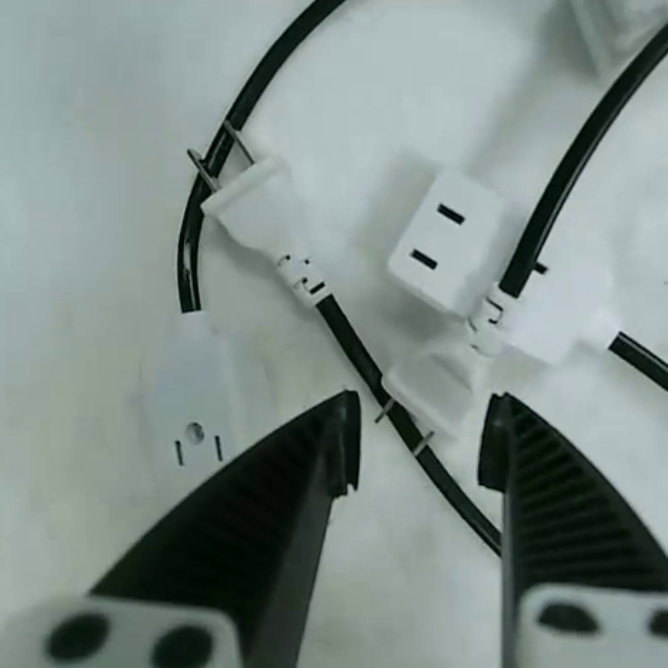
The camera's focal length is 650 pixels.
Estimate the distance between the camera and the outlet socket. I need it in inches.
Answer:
It's roughly 6.0 inches from the lens.
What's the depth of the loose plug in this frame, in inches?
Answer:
6.4 inches.
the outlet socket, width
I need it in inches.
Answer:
Something like 0.9 inches.
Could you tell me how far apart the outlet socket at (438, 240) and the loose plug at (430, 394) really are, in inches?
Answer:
approx 1.5 inches
